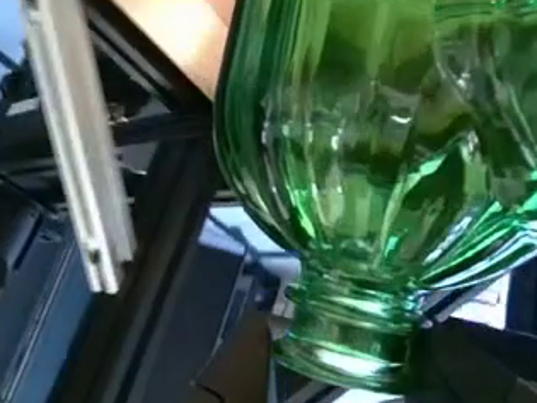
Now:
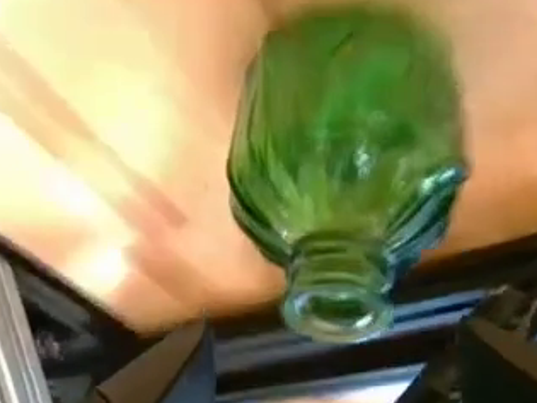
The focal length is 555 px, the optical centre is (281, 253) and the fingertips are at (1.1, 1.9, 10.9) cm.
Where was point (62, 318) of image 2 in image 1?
[132, 74]
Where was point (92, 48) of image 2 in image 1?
out of view
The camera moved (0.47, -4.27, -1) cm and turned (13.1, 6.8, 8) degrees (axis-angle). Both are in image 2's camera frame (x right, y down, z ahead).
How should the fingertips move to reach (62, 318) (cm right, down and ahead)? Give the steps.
In image 1: (132, 74)
Lens distortion: small
Corrected for the turn = (132, 74) rotated by (-13.1, -6.8, -8) degrees = (52, 229)
Disparity in y = 229 - 318 = -89 px
Pixels from centre = 229 - 253 = -24 px
Depth = (focal length · move down - pixels from centre · move ahead) / disparity = (555 · (-4.27) - (-24) · (-1)) / (-89) = (-2369.85 - 24) / (-89) = -2393.85 / (-89) = 26.9 cm
Right of the camera = (x - centre x) · depth / focal length = (62 - 281) · 26.9 / 555 = -10.6 cm
Down from the camera = (y - centre y) · depth / focal length = (318 - 253) · 26.9 / 555 = 3.2 cm
From the fingertips = (right, down, depth) - fingertips = (-10.6, 3.2, 26.9) - (1.1, 1.9, 10.9) = (-11.7, 1.3, 16.0) cm
Between the fingers? no
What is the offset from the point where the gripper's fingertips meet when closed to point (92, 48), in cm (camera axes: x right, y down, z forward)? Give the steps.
In image 1: out of view, so can't triangulate
Depth ≈ 18.1 cm
Right of the camera = (x - centre x) · depth / focal length = (92 - 281) · 18.1 / 555 = -6.2 cm
Down from the camera = (y - centre y) · depth / focal length = (48 - 253) · 18.1 / 555 = -6.7 cm
From the fingertips = (right, down, depth) - fingertips = (-6.2, -6.7, 18.1) - (1.1, 1.9, 10.9) = (-7.3, -8.6, 7.2) cm
Between the fingers? no
